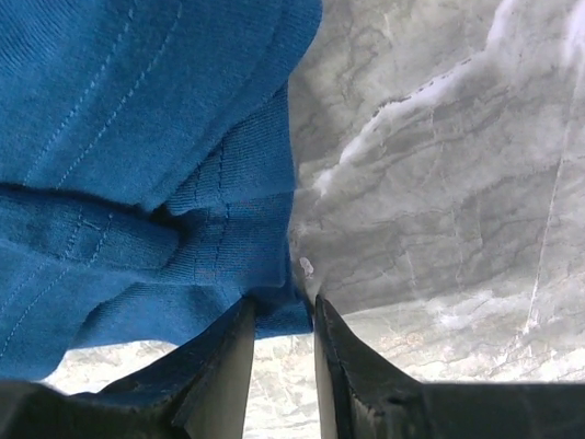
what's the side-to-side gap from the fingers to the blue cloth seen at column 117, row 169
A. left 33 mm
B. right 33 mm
A
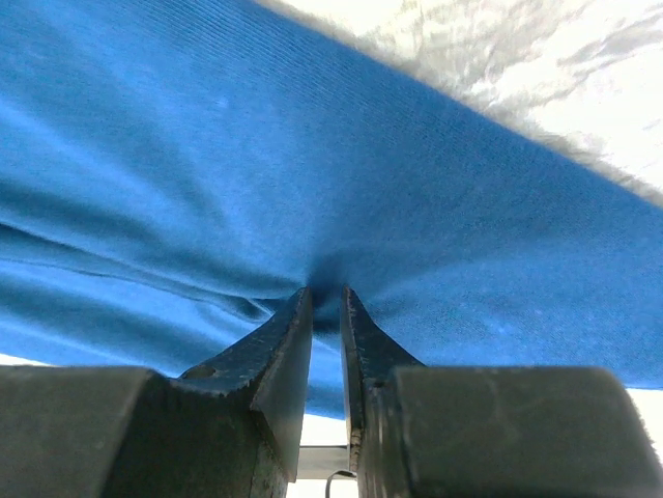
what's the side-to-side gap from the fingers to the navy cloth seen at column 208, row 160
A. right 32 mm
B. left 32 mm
B
